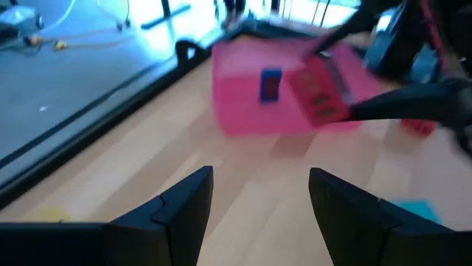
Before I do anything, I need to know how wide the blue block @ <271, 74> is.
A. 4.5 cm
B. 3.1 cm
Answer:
B
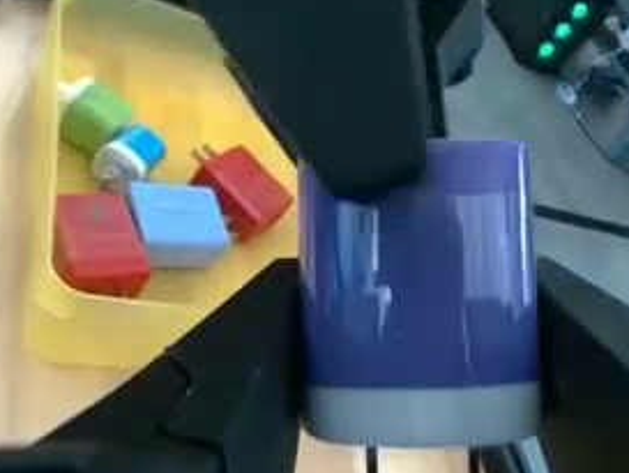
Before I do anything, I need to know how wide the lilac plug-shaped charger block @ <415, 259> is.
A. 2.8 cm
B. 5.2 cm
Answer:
A
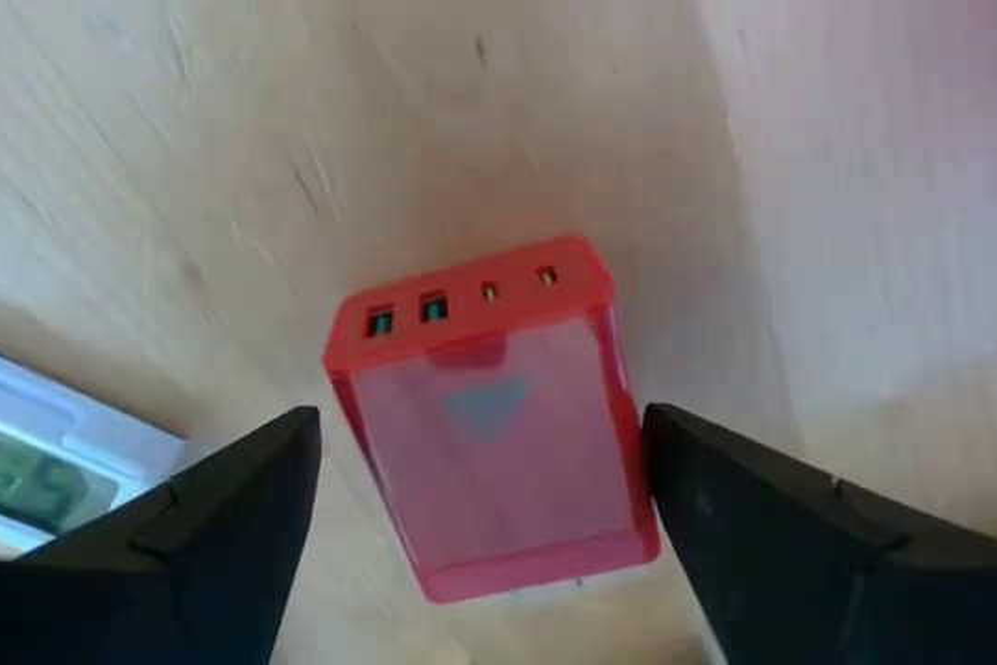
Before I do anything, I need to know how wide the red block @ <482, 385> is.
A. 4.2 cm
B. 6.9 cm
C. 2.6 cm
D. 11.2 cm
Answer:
A
